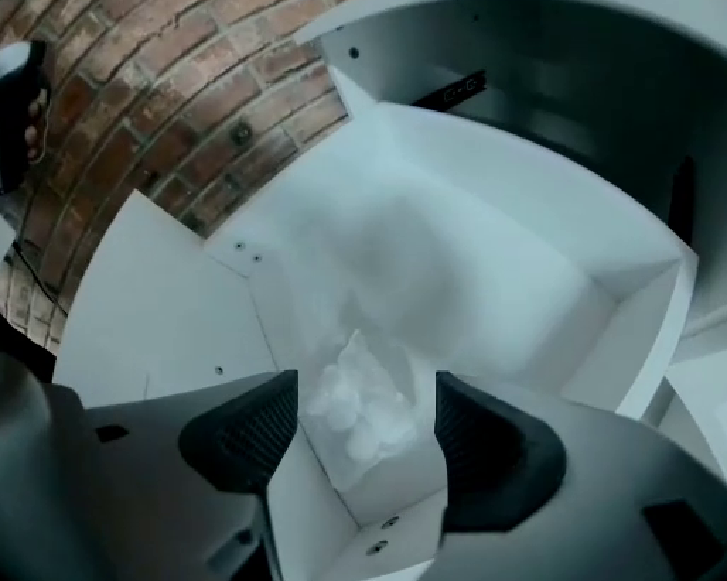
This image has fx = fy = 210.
### Based on this photo, what's the distance between the spot at (301, 277) and the drawer at (531, 263), in cm? No need to be exact.
24

### Need depth of the drawer at (531, 263) from the camera. In cm, please. No need to be exact.
15

### Can you measure the spot at (286, 280) to the spot at (301, 272), in cm? No need to be exact.
2

### Tell me the distance from the camera to the spot at (299, 183). In cm, please. No need to be exact.
23

### Based on this photo, what's the distance between the spot at (340, 89) and the spot at (265, 393), in cm? No need to be exact.
30

### Camera distance of the spot at (265, 393), in cm? No need to be exact.
7

### What's the distance to the spot at (286, 280) from the camera position, in cm? No need to be exact.
26

### If I'm looking through this camera, how far away is the spot at (301, 272), in cm? No need to be exact.
25

